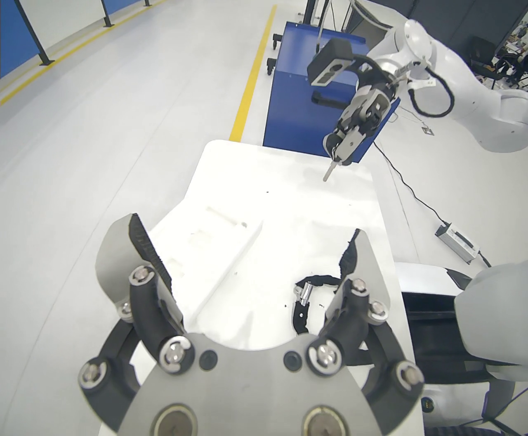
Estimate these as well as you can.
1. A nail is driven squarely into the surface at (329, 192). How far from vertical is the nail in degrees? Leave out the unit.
0
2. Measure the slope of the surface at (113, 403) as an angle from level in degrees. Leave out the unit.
18
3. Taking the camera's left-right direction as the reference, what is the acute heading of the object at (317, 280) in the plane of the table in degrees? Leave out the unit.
7
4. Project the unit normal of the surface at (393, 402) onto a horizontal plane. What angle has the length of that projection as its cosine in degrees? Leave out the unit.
70
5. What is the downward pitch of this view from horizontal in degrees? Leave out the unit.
56
